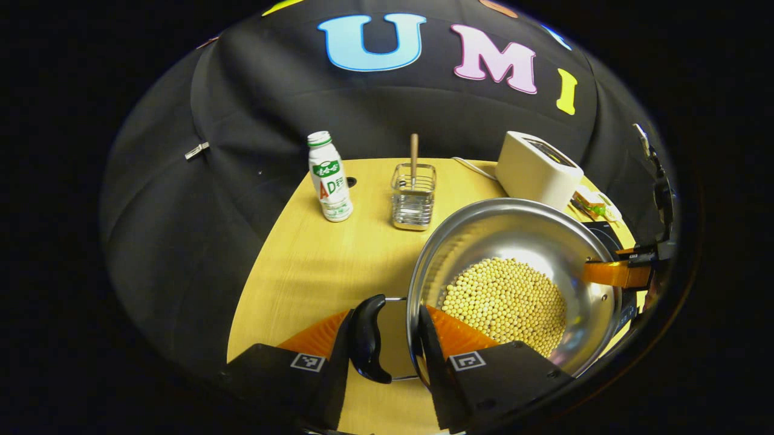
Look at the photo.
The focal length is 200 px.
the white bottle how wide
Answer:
0.059 metres
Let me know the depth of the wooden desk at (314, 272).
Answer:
0.294 metres
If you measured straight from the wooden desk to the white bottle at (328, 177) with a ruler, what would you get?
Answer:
0.179 metres
